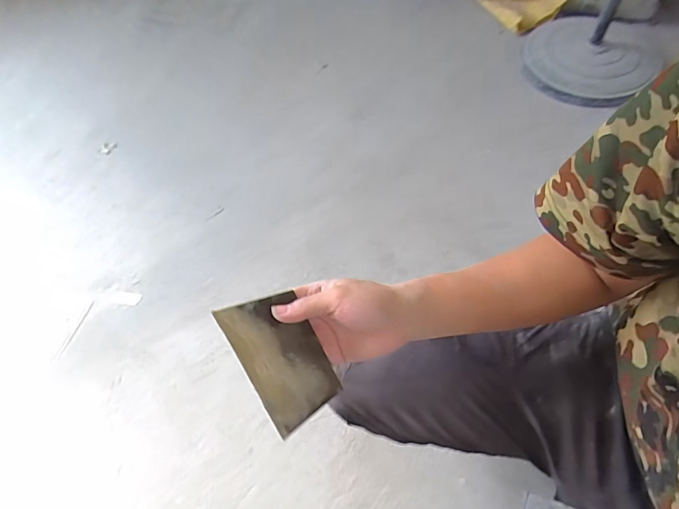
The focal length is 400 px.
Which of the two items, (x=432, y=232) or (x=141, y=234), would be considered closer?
(x=432, y=232)

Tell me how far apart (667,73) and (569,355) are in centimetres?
31.8

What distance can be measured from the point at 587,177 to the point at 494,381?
270mm

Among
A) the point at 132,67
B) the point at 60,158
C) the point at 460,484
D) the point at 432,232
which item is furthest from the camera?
the point at 132,67

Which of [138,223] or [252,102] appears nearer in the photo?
[138,223]

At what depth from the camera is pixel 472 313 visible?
39.1cm

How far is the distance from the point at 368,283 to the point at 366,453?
0.520m

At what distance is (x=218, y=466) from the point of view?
0.786 m

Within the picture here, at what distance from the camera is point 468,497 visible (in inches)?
27.17

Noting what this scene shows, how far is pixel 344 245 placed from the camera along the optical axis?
100.9cm

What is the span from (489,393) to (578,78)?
109.5 centimetres

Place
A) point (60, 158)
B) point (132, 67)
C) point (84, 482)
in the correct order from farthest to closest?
1. point (132, 67)
2. point (60, 158)
3. point (84, 482)

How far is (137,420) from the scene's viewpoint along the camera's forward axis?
855mm

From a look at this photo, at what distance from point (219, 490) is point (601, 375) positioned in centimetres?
68.7

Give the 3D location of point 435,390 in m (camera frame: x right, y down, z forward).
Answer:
(0.121, 0.171, 0.492)

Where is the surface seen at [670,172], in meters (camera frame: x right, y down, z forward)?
(0.214, -0.053, 0.241)

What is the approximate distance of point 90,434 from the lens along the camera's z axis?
0.844 m

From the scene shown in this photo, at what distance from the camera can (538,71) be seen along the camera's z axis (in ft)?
3.775

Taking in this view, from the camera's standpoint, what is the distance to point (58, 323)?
100.0 cm

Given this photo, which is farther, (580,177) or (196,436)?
(196,436)

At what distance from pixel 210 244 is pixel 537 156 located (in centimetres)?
93.1

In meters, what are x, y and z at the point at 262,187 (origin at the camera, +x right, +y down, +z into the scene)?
(-0.206, -0.181, 1.097)

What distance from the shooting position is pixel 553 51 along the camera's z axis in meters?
1.191
